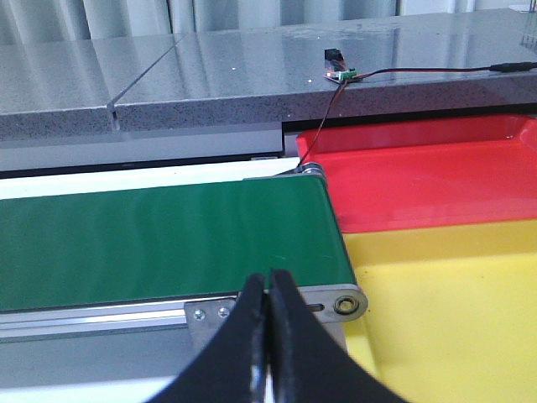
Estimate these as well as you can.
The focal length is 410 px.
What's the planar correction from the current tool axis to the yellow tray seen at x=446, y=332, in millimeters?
right by 128 mm, down by 131 mm
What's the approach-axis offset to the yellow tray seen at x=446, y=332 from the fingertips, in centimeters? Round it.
15 cm
